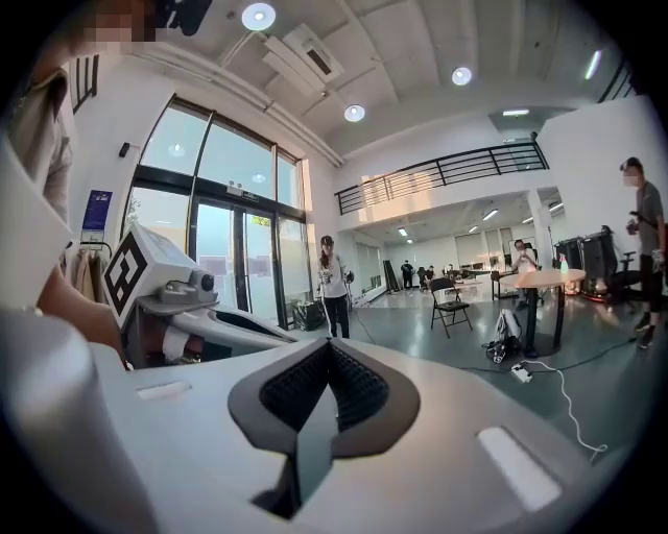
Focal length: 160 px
Would you say the point at [216, 161] or the point at [308, 124] is farther from the camera? point at [308, 124]
Find the distance between the point at [258, 221] and the point at [308, 124]. I need it in m. Just the number. 3.41
camera to the point at [281, 311] distance pls
I need it in m. Just the number. 2.85
Can you tell me which is farther away, the point at [367, 288] or the point at [204, 259]? point at [367, 288]
How far away from the viewer does the point at [358, 291] sit, in m? Just the number. 4.90
Please estimate how far the point at [281, 311] lies from the point at [367, 288]. I need it in m. Just the number. 3.33
Depth estimate for the point at [258, 221], please. I need it in m. Just the number. 2.74
Estimate, in the real 3D scene, the distance from the point at [358, 291] to the point at [204, 259]. I need it in m. Just the number. 4.13
